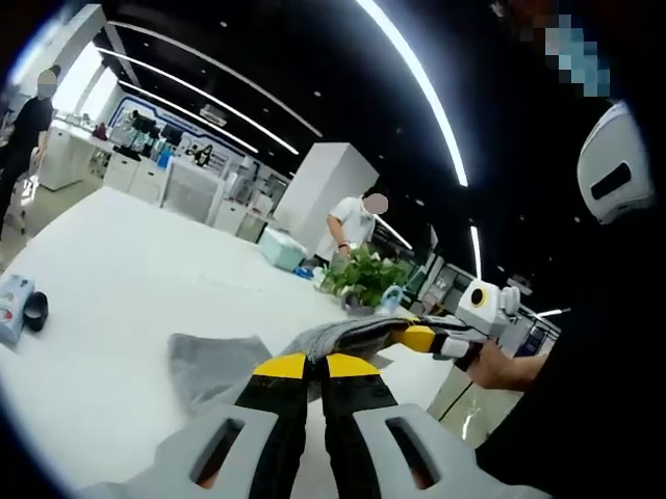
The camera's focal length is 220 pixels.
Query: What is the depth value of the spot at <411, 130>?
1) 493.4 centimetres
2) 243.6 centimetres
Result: 2
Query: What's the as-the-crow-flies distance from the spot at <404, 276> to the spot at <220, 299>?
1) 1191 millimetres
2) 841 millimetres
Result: 2
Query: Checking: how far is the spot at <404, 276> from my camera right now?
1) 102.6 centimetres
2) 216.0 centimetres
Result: 1
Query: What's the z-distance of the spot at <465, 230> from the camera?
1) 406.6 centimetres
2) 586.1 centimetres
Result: 1
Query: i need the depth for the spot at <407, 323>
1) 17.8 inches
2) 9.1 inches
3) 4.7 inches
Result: 2
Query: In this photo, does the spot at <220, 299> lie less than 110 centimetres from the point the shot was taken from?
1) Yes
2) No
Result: 1
